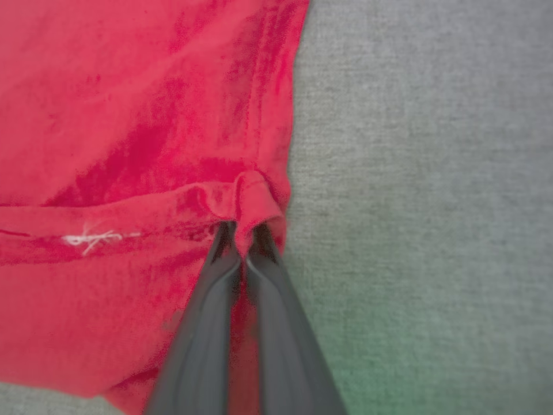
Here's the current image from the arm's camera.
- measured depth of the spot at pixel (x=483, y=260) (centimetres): 9.7
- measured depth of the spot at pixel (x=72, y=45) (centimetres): 11.4
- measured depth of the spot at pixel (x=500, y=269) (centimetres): 9.6
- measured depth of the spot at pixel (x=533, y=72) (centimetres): 11.1
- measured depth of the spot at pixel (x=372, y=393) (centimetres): 9.0
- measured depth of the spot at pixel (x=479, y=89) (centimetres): 10.9
